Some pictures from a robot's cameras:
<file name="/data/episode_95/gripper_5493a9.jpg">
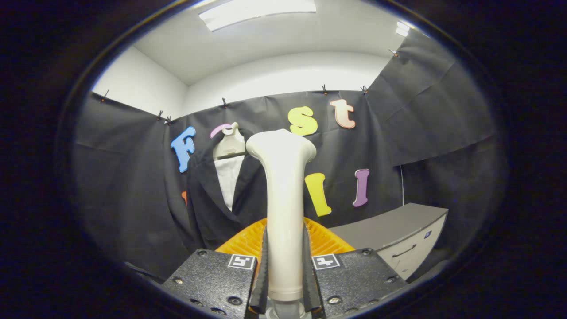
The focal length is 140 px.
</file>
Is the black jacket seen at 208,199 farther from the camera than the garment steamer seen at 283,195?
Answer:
Yes
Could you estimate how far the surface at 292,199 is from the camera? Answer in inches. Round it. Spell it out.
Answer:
Five inches
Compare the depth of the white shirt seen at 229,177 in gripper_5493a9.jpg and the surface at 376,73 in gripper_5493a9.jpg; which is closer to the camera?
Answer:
The white shirt seen at 229,177 in gripper_5493a9.jpg
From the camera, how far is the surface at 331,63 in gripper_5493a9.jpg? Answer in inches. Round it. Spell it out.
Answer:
Forty-four inches
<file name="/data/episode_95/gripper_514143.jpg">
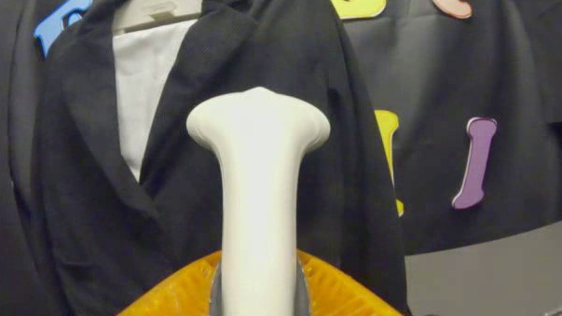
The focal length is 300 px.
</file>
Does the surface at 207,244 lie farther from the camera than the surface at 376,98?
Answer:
No
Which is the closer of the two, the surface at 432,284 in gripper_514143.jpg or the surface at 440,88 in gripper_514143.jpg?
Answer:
The surface at 432,284 in gripper_514143.jpg
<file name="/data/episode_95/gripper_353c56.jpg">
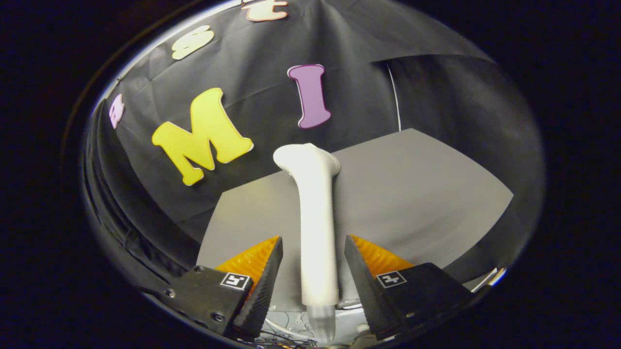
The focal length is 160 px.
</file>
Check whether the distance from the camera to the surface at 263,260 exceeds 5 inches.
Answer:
No
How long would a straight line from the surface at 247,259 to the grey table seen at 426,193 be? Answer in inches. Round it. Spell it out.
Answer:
Nine inches
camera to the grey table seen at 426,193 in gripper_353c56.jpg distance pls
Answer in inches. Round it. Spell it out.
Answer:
Seven inches
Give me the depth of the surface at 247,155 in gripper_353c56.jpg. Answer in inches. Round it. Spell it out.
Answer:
Twenty-one inches
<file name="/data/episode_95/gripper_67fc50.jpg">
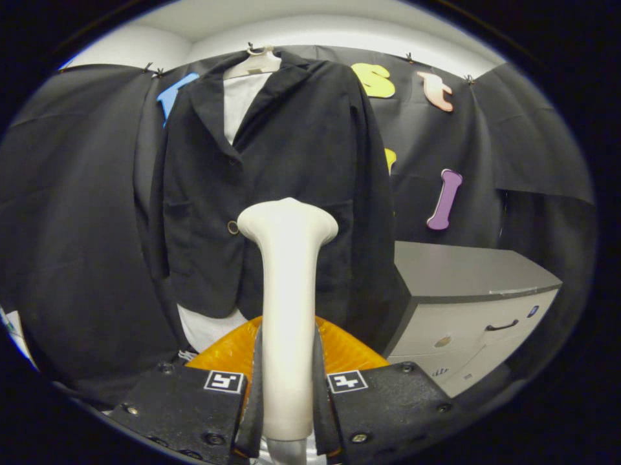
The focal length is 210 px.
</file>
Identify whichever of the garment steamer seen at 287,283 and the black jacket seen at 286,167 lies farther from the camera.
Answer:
The black jacket
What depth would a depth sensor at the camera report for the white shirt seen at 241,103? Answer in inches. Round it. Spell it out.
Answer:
Twelve inches
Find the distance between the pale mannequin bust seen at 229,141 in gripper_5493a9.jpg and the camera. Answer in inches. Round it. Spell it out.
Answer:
Nineteen inches
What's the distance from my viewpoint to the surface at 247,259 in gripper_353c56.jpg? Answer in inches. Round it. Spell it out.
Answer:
Four inches
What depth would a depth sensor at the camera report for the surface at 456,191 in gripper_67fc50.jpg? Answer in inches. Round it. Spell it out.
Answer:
Twenty-eight inches
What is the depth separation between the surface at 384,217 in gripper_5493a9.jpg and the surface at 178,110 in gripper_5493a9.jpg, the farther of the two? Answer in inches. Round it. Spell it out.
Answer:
Thirty-four inches
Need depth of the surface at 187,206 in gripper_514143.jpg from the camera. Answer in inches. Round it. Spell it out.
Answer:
Eleven inches
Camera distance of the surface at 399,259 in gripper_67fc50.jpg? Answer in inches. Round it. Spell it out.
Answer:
Fifteen inches
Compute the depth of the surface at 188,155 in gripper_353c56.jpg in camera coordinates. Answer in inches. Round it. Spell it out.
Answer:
Seventeen inches
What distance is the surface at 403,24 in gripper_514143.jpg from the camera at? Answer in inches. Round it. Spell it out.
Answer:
Twenty-seven inches
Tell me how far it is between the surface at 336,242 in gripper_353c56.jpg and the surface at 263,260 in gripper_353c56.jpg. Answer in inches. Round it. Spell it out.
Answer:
Four inches
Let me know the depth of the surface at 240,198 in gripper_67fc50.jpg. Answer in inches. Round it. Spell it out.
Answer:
Twelve inches
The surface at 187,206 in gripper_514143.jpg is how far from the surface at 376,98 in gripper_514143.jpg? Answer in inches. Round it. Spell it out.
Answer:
Twenty-three inches
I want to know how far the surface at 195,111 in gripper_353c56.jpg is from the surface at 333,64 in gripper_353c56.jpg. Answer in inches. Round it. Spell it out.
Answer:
Twenty-one inches
